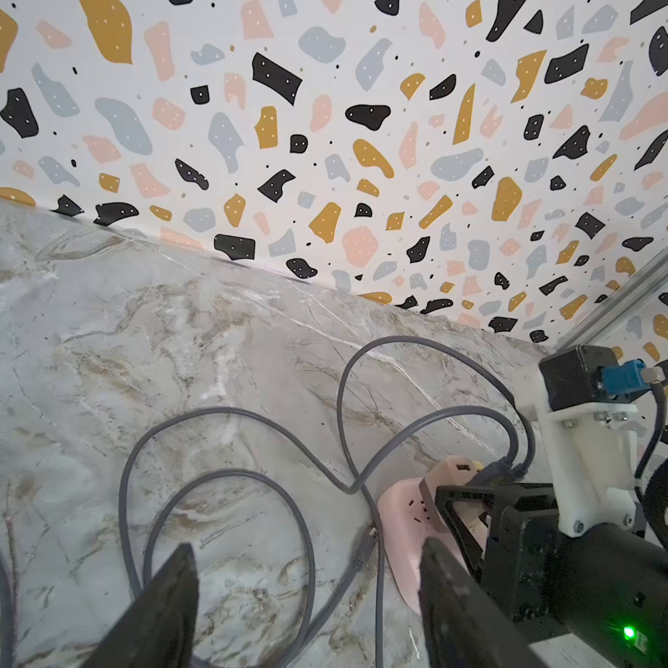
The pink adapter lies ahead of the gripper tips, along the gripper axis, by 15.5 centimeters.
To bring the tool in line with the pink adapter, nudge it right.
